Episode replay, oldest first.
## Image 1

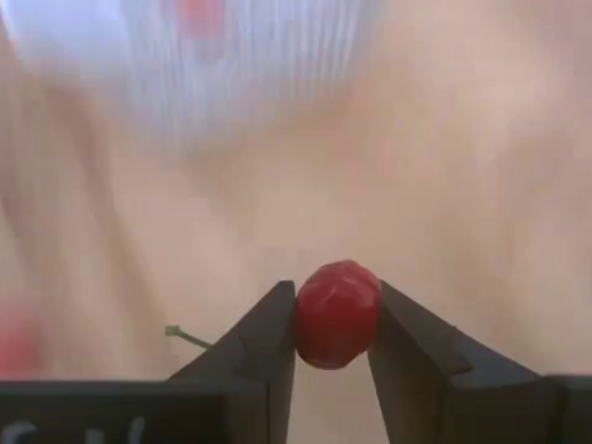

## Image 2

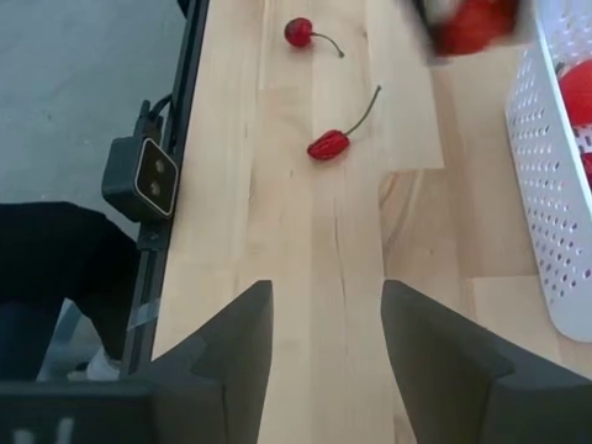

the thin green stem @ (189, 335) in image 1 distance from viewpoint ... 18.2 centimetres
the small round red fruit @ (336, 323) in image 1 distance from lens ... 8.8 centimetres
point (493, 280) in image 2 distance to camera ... 23.8 centimetres
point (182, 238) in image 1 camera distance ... 19.7 centimetres
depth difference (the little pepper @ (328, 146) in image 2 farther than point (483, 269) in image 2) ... 4.6 centimetres
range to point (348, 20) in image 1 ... 22.5 centimetres
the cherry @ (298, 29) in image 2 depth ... 33.6 centimetres
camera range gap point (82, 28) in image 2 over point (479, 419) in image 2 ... 176.0 centimetres
